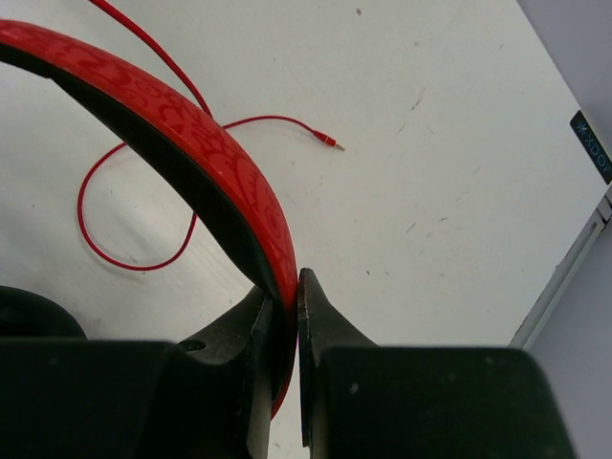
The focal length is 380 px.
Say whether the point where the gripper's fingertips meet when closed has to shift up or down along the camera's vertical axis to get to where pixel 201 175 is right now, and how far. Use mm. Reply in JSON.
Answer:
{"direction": "up", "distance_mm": 31}

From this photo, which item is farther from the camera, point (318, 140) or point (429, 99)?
point (429, 99)

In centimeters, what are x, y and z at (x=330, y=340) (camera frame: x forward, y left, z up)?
(8.6, -0.6, -2.4)

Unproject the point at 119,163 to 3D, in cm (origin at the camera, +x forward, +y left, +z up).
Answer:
(29.2, 14.7, 5.6)

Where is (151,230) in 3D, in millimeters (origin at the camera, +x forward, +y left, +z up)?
(298, 123, 3)

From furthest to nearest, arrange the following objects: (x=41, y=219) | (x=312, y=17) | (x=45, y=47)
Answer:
(x=312, y=17)
(x=41, y=219)
(x=45, y=47)

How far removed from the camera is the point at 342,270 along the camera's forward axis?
35.7 centimetres

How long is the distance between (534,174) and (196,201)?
1.595ft

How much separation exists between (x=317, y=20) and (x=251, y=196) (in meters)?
0.332

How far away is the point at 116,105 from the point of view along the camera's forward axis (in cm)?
8.9

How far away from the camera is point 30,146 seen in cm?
27.1

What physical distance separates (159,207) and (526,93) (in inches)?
18.05

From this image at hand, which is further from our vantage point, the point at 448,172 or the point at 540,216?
the point at 540,216

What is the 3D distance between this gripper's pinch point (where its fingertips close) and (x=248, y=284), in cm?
18.1

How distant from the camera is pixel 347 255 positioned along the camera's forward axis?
360mm

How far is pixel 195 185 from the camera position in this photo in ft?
0.312

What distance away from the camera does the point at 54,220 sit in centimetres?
27.4

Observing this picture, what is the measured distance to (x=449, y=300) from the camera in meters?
0.402

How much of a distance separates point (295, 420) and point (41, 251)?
246mm

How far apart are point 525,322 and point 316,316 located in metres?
0.440

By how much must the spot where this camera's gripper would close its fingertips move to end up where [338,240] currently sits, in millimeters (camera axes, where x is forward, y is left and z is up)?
(208, -36, 11)

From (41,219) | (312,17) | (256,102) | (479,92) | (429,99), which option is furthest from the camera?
(479,92)

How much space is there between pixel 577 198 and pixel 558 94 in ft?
0.461

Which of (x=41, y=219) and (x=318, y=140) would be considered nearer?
(x=41, y=219)

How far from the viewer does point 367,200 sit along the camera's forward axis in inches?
14.67

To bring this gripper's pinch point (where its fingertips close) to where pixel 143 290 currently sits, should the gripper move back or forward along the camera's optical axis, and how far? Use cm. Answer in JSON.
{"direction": "forward", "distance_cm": 14.3}

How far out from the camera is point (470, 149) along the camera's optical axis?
1.402 feet
